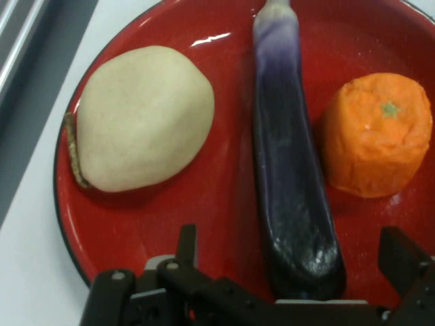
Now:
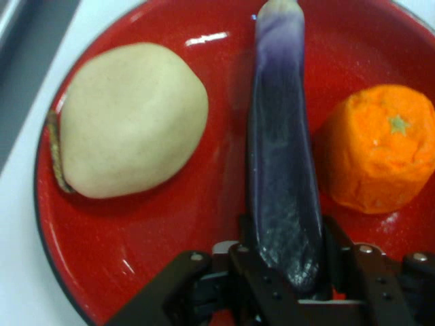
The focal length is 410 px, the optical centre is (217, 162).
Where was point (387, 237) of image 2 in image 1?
[391, 219]
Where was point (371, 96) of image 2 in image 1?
[364, 84]
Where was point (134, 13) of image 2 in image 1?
[143, 19]
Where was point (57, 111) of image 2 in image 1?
[74, 112]
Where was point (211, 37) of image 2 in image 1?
[216, 37]
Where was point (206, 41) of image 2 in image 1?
[212, 40]
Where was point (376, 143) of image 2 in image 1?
[367, 128]
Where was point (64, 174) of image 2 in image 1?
[81, 170]
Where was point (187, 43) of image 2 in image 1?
[193, 44]
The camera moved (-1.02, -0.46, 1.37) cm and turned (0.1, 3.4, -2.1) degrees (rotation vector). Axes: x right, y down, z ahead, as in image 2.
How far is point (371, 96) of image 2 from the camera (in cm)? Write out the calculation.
Same point in image 1: (364, 84)
Lens distortion: small
Corrected for the turn = (364, 84) rotated by (-0.1, -3.4, 2.1) degrees = (340, 91)
Shift in x = 340 - 371 = -31 px
Pixels from centre = 340 - 217 = 123 px
Depth = (focal length × move right - pixels from centre × move ahead) / shift = (410 × (-1.02) - 123 × 1.37) / (-31) = (-418.2 - 168.51) / (-31) = -586.71 / (-31) = 18.9 cm
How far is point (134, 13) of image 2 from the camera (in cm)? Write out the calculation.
Same point in image 1: (143, 19)
Lens distortion: small
Corrected for the turn = (143, 19) rotated by (-0.1, -3.4, 2.1) degrees = (123, 15)
Shift in x = 123 - 134 = -11 px
Pixels from centre = 123 - 217 = -94 px
Depth = (focal length × move right - pixels from centre × move ahead) / shift = (410 × (-1.02) - (-94) × 1.37) / (-11) = (-418.2 - (-128.78)) / (-11) = -289.42 / (-11) = 26.3 cm
